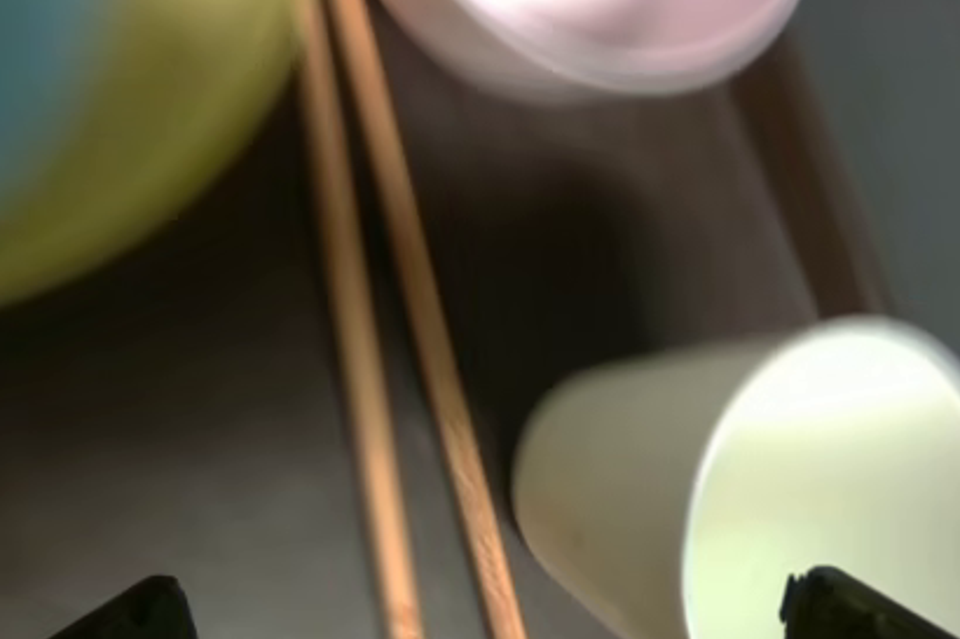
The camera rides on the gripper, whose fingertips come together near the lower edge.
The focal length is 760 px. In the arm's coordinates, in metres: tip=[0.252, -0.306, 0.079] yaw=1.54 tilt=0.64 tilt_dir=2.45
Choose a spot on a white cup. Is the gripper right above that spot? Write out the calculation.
White cup: pixel (567, 10)
Spot straight below the gripper: (319, 501)
Offset right in the picture ≈ 0.060 m
Offset up in the picture ≈ 0.125 m
Picture right, in the arm's axes = (cos(yaw), sin(yaw)) = (cos(1.54), sin(1.54)) = (0.031, 1.000)
Picture up, in the arm's axes = (-sin(yaw), cos(yaw)) = (-1.000, 0.031)
Move = offset right × picture right + offset up × picture up = 0.060 × (0.031, 1.000) + 0.125 × (-1.000, 0.031) = (-0.123, 0.064) m
Target = tip + move = (0.252, -0.306) + (-0.123, 0.064) = (0.129, -0.242) m
Length of the move = √((-0.123)² + 0.064²) = 0.139 m
Lined up (within 0.02 m)? 0.139 ≥ 0.02, so no
